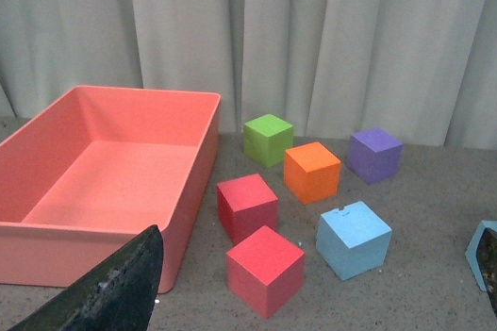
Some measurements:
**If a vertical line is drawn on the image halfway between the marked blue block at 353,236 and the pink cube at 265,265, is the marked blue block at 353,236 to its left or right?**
Right

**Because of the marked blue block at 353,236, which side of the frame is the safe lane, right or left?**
Left

